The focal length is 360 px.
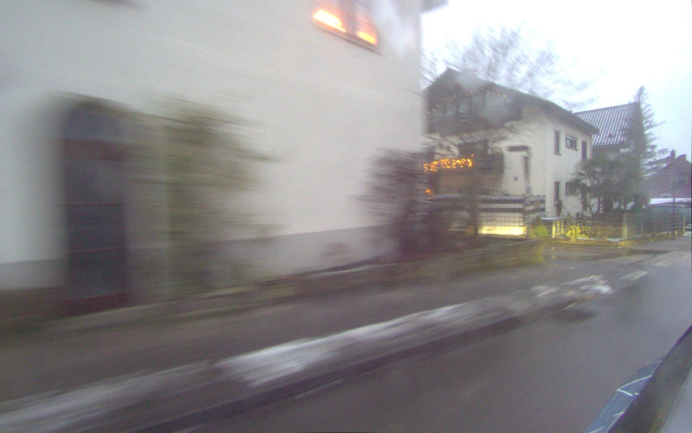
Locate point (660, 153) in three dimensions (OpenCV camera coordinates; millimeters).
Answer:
(19088, -3391, 21407)

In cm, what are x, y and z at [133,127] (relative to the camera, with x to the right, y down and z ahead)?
(-273, -107, 470)

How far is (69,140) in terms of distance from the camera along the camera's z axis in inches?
168

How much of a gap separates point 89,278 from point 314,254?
135 inches

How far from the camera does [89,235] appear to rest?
14.5 feet

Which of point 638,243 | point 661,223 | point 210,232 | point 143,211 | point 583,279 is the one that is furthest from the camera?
point 661,223

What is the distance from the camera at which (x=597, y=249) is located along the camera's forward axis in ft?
43.4

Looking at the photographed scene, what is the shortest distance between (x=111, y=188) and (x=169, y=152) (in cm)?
93

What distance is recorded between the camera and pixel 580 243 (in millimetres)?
15155

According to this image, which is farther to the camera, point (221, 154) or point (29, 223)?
point (221, 154)

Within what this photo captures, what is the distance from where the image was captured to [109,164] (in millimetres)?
4521

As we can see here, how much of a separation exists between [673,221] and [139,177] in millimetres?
25542

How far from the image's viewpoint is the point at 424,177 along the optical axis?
9.12m

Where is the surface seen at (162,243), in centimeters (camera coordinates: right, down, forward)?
(-241, 40, 481)

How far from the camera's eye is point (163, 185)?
4.74 metres

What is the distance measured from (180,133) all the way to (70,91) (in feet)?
4.00

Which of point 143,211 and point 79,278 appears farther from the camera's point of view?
point 143,211

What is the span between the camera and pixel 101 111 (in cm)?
418

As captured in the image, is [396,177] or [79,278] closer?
[79,278]

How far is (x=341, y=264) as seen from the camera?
7009mm

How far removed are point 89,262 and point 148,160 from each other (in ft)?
4.62

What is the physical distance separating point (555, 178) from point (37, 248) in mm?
22034

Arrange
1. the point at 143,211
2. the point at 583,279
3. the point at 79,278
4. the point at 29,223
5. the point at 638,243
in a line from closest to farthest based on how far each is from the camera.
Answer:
the point at 29,223 < the point at 79,278 < the point at 143,211 < the point at 583,279 < the point at 638,243
